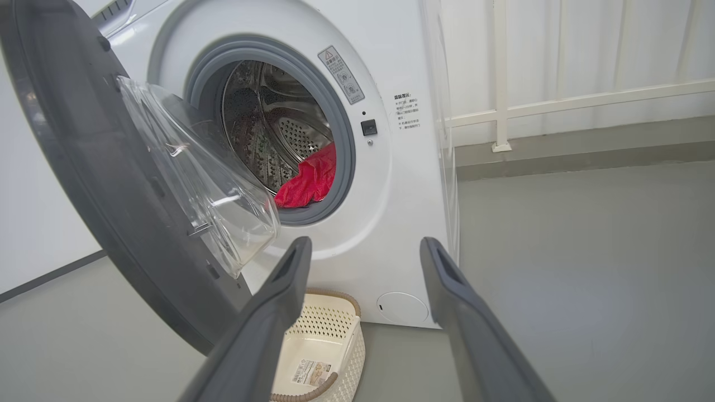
Depth to the white railing at (502, 111), please. Answer in cm. Round it. Return JSON.

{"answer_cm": 98}

Check which of the spot at (467, 254) and the spot at (349, 187) is farther from the camera. Return JSON.

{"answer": "spot at (467, 254)"}

What distance separates the spot at (68, 324) from the camera in cm? Round it. Return JSON.

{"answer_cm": 93}

Compute the depth of the spot at (174, 319) in camera coordinates. Answer in cm. Round it. Return JSON.

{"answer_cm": 18}

How far apart are the white railing at (502, 111) and the spot at (352, 56) in real space, point to point in cm? Round it. Return JSON.

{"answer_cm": 84}

What distance is there between the spot at (174, 319) and the spot at (349, 187) in cm? Round it. Return JSON.

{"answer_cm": 32}

how far apart the spot at (302, 130) and the spot at (496, 174)
Answer in cm. Round it. Return JSON.

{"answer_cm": 73}

